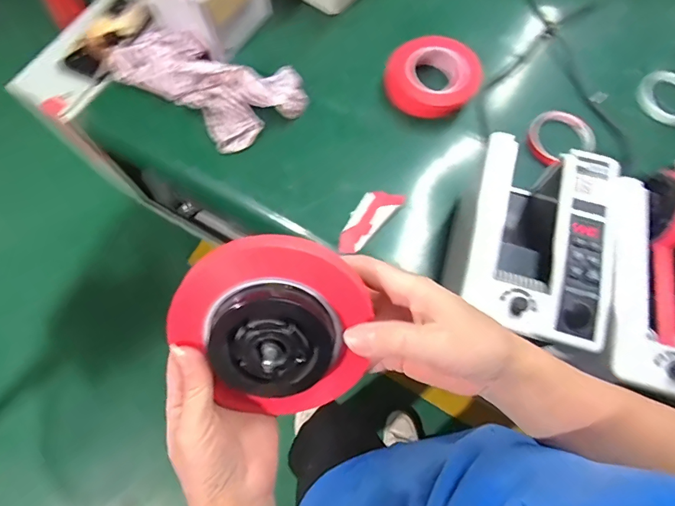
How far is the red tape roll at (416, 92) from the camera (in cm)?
63.9
